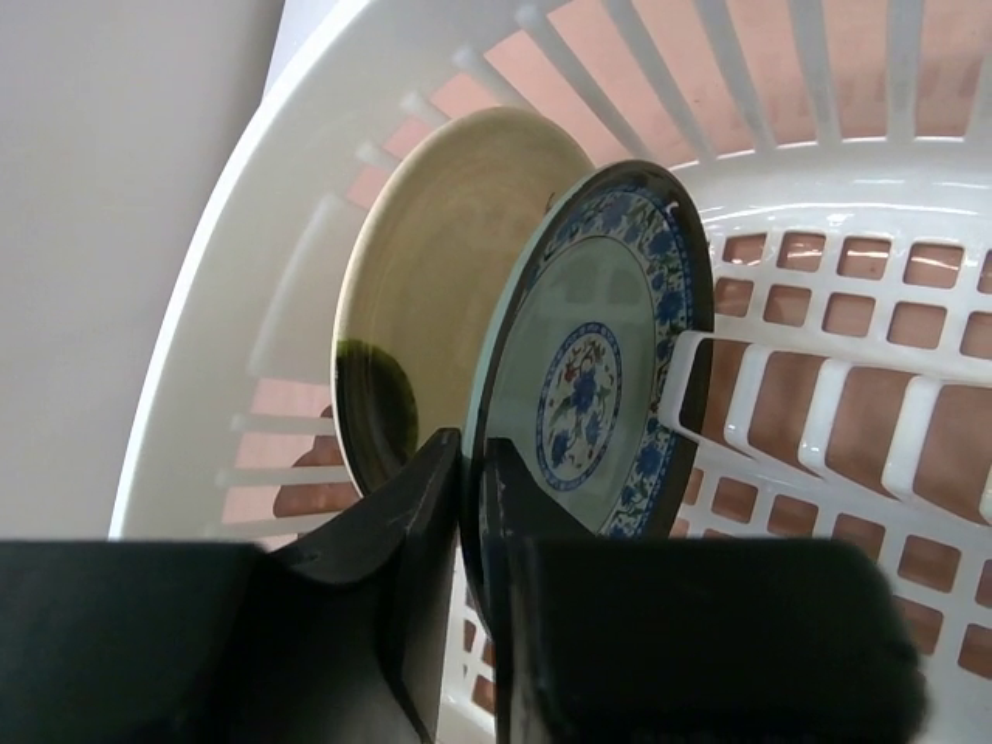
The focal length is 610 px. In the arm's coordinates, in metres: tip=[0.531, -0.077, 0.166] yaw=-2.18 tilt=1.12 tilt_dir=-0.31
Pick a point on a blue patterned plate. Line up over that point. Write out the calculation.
Blue patterned plate: at (611, 279)
Spot straight below the gripper: (559, 451)
Offset right in the picture ≈ 0.019 m
Offset up in the picture ≈ 0.053 m
Picture right, in the arm's axes = (cos(yaw), sin(yaw)) = (cos(-2.18), sin(-2.18)) = (-0.572, -0.820)
Picture up, in the arm's axes = (-sin(yaw), cos(yaw)) = (0.820, -0.572)
Move = offset right × picture right + offset up × picture up = 0.019 × (-0.572, -0.820) + 0.053 × (0.820, -0.572) = (0.033, -0.046) m
Target = tip + move = (0.531, -0.077) + (0.033, -0.046) = (0.564, -0.123) m
Length of the move = √(0.033² + (-0.046)²) = 0.057 m
Lined up already (within 0.02 m)? 0.057 ≥ 0.02, so no
